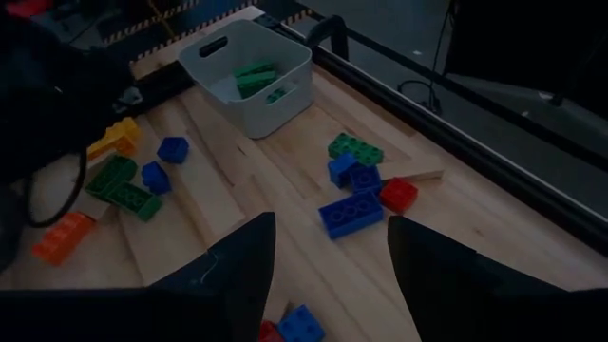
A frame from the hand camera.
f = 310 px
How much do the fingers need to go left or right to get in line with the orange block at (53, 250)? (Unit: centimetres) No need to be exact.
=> left: 32 centimetres
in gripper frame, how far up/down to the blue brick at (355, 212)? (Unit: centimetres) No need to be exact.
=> down: 10 centimetres
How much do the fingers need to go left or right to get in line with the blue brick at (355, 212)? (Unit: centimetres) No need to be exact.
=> right: 4 centimetres
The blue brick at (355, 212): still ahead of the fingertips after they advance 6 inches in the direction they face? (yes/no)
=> yes
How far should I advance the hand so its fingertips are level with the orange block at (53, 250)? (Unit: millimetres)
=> ~218 millimetres
